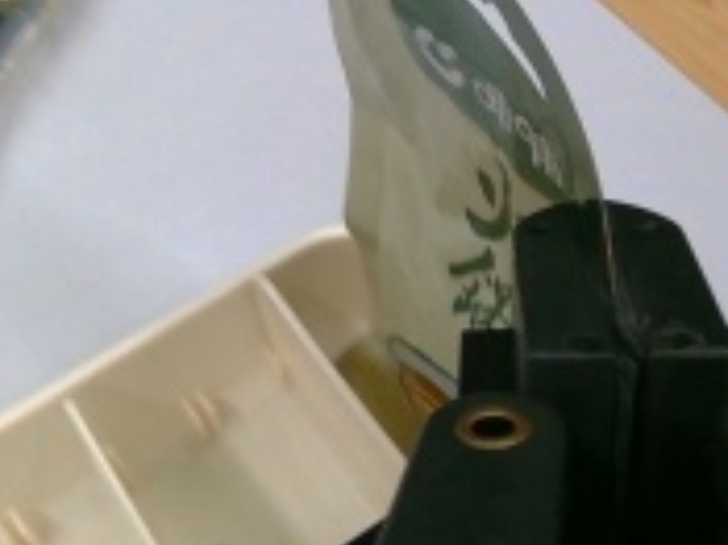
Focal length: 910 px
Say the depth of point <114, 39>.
Its depth is about 32.9 centimetres.
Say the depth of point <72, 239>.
Its depth is about 29.2 centimetres.
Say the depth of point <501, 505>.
Its depth is about 6.2 centimetres.
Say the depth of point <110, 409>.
Its depth is about 22.8 centimetres.
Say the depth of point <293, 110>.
Its depth is about 31.6 centimetres.
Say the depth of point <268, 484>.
Its depth is about 25.4 centimetres.
